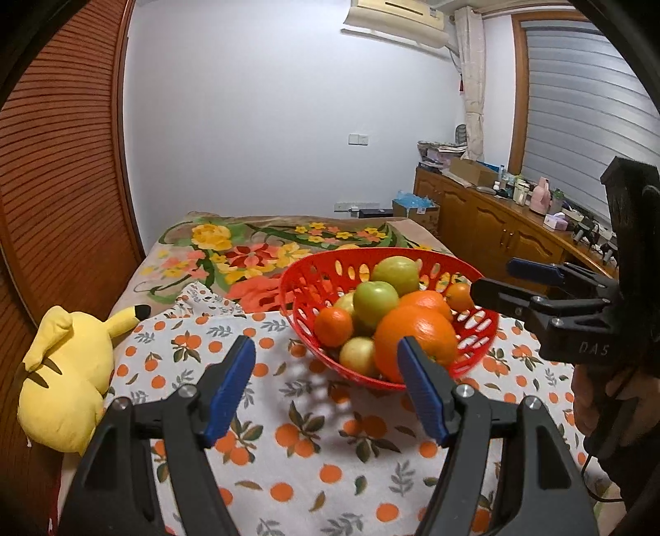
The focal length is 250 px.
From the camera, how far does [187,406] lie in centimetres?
6.4

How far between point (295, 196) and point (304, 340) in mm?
2024

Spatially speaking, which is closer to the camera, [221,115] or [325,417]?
[325,417]

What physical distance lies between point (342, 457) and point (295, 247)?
1009 millimetres

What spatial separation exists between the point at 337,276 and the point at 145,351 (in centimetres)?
30.0

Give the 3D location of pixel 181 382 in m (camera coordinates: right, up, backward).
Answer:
(-0.177, -0.132, -0.249)

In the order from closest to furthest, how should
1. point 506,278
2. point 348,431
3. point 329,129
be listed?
point 348,431, point 506,278, point 329,129

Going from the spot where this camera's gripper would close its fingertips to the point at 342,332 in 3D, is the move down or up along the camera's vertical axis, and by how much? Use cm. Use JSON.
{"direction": "down", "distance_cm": 2.8}

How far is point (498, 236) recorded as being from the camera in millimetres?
1310

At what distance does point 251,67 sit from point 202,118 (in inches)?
21.58

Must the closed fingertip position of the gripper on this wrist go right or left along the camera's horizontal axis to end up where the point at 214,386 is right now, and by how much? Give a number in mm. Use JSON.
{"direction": "left", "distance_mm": 40}

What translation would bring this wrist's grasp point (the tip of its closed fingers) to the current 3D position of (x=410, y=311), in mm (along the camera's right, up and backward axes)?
(73, 2, -83)

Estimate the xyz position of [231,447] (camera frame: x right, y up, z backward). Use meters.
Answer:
(-0.096, -0.172, -0.193)

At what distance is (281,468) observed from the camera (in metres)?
0.18

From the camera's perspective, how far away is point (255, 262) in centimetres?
101.8

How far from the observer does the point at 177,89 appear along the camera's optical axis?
1.29 meters

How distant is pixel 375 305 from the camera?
0.26 m

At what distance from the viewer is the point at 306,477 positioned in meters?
0.18

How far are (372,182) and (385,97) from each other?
2.609ft

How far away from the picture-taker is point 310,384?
27.1cm

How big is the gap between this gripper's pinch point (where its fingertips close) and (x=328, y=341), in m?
0.14

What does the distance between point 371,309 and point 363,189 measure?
2086mm

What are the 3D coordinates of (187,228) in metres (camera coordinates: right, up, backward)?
(-0.689, 0.223, -1.098)

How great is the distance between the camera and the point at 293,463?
0.19m

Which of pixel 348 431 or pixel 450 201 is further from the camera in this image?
pixel 450 201

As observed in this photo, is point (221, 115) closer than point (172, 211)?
Yes

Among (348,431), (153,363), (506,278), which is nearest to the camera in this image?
(348,431)
